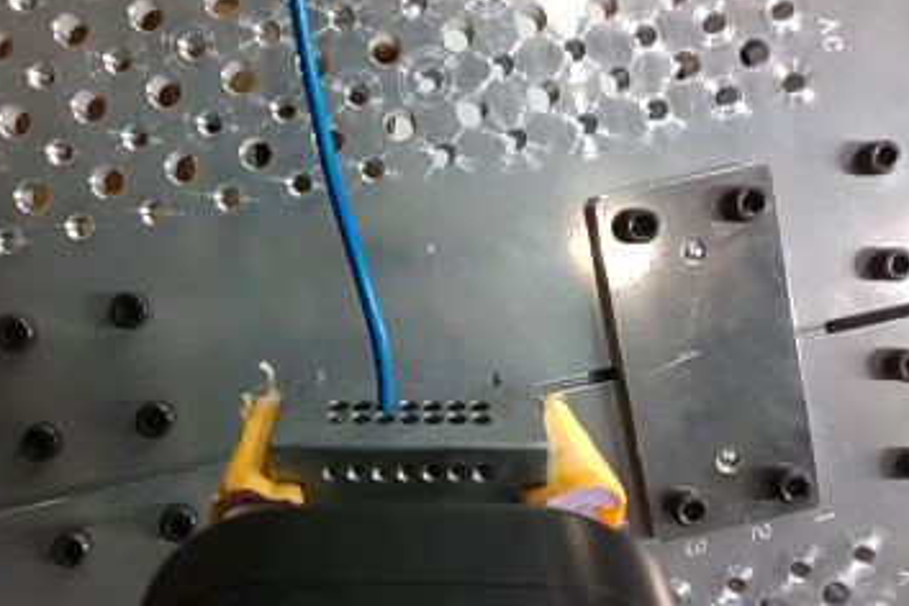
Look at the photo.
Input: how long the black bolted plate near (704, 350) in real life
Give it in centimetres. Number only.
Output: 10.1
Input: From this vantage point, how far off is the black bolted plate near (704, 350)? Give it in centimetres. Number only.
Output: 21.9
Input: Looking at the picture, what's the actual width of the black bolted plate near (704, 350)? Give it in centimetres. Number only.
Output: 5.1
